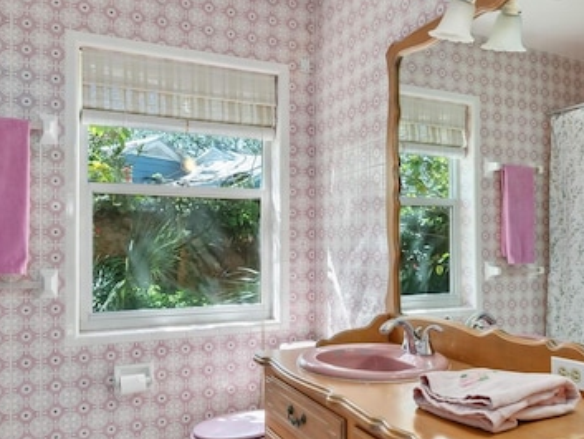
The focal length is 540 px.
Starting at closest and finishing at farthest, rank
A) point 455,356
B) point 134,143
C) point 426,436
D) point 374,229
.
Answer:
point 426,436 → point 455,356 → point 374,229 → point 134,143

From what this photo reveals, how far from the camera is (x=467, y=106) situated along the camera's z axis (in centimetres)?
179

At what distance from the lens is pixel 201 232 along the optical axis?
2834mm

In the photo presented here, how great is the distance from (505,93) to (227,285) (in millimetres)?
1745

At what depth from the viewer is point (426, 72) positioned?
1.98 metres

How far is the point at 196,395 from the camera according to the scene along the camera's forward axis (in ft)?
8.75

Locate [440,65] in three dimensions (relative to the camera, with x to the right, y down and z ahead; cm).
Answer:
(53, -54, 190)

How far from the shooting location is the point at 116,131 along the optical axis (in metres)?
2.70

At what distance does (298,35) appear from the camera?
9.57 ft

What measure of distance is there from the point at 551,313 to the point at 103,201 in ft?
6.76

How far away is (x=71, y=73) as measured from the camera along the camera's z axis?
2.53 meters

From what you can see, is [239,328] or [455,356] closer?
[455,356]

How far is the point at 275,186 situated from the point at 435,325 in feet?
4.31

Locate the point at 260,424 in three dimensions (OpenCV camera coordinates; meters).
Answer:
(-0.14, 0.91, 2.39)

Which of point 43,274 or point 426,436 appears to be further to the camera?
point 43,274

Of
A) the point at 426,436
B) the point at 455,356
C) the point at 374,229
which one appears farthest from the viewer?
the point at 374,229

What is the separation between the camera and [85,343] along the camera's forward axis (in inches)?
99.0

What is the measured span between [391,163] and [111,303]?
1.52 m

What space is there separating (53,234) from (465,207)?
70.4 inches

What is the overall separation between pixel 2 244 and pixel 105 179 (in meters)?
0.54

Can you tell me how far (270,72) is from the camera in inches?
112

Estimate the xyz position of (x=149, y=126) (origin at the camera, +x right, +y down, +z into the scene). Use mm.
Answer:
(-678, -443, 2680)

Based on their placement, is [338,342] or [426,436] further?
[338,342]
